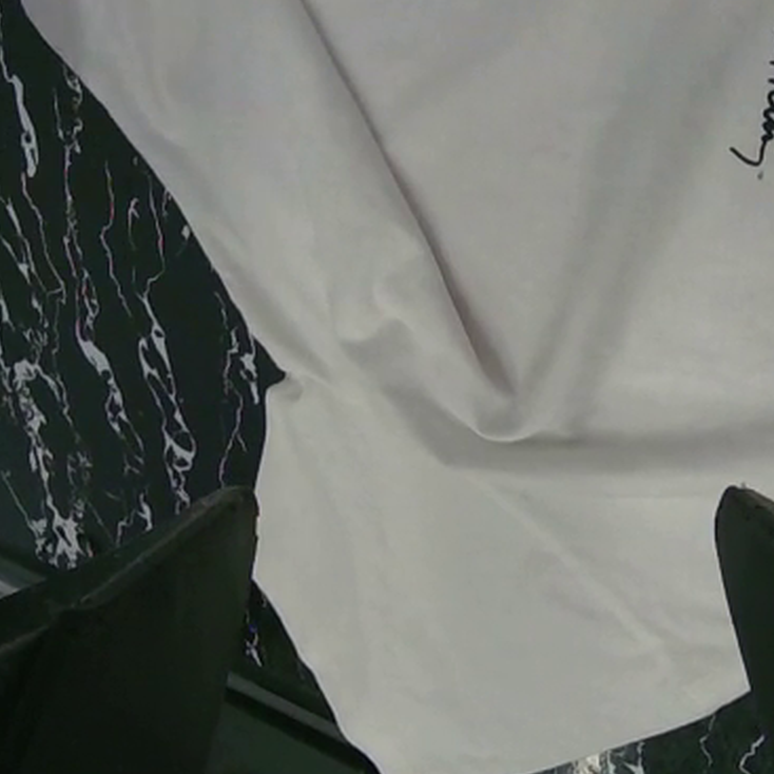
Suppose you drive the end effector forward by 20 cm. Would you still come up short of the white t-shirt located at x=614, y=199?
no
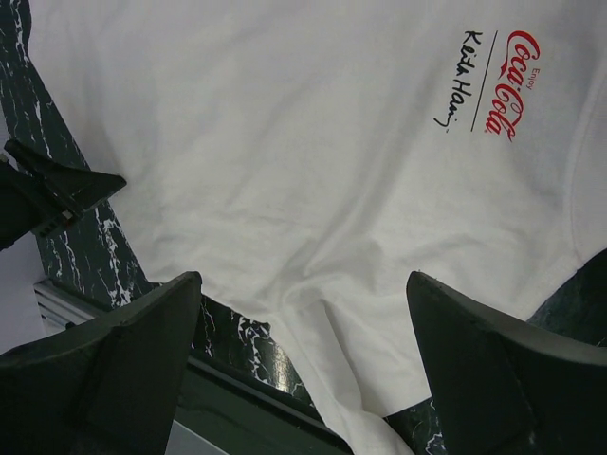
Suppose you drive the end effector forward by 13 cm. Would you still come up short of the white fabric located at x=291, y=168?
yes
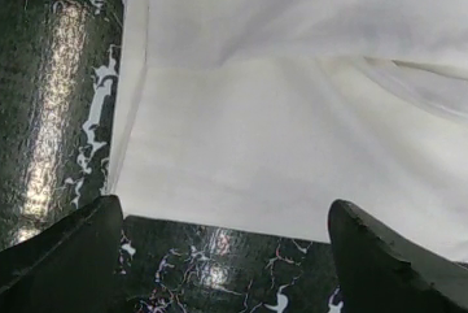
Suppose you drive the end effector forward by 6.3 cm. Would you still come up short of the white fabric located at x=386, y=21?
yes
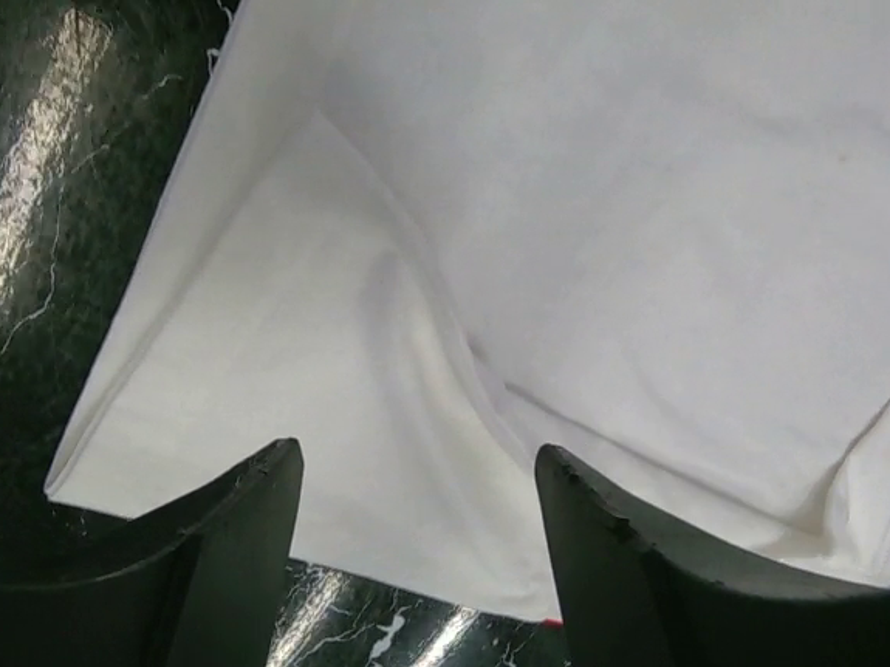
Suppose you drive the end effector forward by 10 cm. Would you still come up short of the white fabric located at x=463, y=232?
no
